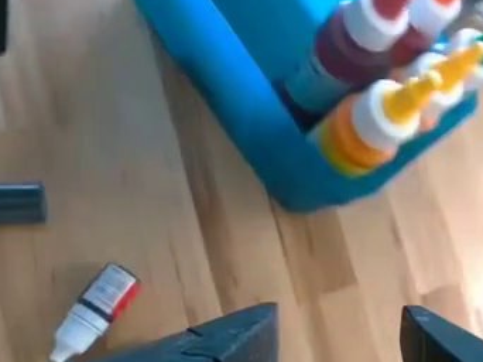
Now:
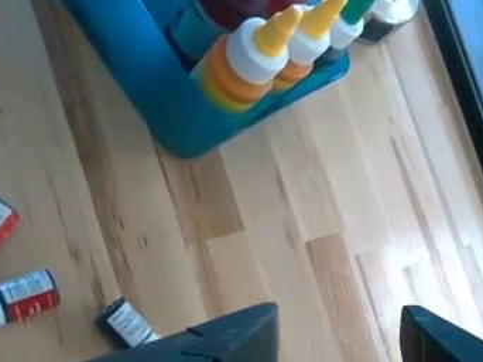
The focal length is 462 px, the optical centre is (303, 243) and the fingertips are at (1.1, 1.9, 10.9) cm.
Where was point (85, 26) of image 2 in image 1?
[202, 89]
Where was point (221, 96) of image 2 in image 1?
[342, 160]
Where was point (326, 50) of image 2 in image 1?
[458, 99]
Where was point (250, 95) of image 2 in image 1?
[374, 160]
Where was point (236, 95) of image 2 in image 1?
[359, 161]
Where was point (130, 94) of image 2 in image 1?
[245, 152]
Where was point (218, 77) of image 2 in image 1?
[340, 144]
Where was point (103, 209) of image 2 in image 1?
[219, 269]
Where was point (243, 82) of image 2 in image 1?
[368, 149]
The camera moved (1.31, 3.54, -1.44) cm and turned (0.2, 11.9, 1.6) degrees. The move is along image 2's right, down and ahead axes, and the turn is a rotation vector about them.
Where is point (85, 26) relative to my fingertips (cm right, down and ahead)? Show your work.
Match in image 1: (202, 89)
Lens distortion: small
With the camera's turn undone = (202, 89) rotated by (-0.2, -11.9, -1.6) degrees = (91, 84)
Shift in y = 84 − 26 = 58 px
Pixels from centre = 84 − 243 = -159 px
Depth = (focal length × move down − pixels from centre × move ahead) ÷ shift = (462 × 3.54 − (-159) × (-1.44)) ÷ 58 = (1635.48 − 228.96) ÷ 58 = 1406.52 ÷ 58 = 24.3 cm
Right of the camera ≈ -11.7 cm
Down from the camera ≈ -11.6 cm
From the fingertips = (right, down, depth) − fingertips = (-11.7, -11.6, 24.3) − (1.1, 1.9, 10.9) = (-12.8, -13.5, 13.4) cm
Between the fingers? no
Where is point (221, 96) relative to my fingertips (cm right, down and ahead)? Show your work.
Match in image 1: (342, 160)
Lens distortion: small
With the camera's turn undone = (342, 160) rotated by (-0.2, -11.9, -1.6) degrees = (243, 162)
Shift in y = 162 − 96 = 66 px
Pixels from centre = 162 − 243 = -81 px
Depth = (focal length × move down − pixels from centre × move ahead) ÷ shift = (462 × 3.54 − (-81) × (-1.44)) ÷ 66 = (1635.48 − 116.64) ÷ 66 = 1518.84 ÷ 66 = 23.0 cm
Right of the camera = (x − centre x) × depth ÷ focal length = (221 − 303) × 23.0 ÷ 462 = -4.1 cm
Down from the camera = (y − centre y) × depth ÷ focal length = (96 − 243) × 23.0 ÷ 462 = -7.3 cm
From the fingertips = (right, down, depth) − fingertips = (-4.1, -7.3, 23.0) − (1.1, 1.9, 10.9) = (-5.2, -9.2, 12.1) cm
Between the fingers? no
